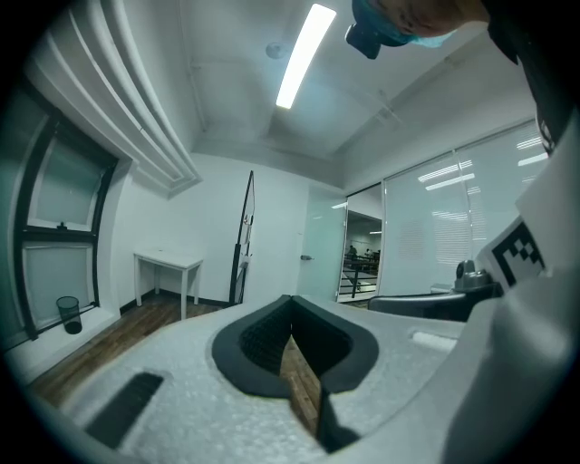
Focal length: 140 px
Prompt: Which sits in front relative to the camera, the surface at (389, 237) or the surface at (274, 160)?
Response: The surface at (389, 237) sits closer.

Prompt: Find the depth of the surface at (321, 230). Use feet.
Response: Looks like 8.2 feet.

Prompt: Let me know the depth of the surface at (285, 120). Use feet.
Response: Around 7.2 feet.

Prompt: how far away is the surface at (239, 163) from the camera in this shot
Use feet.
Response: Estimated at 7.3 feet.

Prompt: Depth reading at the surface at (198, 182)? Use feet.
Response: 6.6 feet, roughly.

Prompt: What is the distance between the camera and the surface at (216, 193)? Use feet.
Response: 6.8 feet, roughly.

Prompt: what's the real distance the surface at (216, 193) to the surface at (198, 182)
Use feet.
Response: approx 1.3 feet

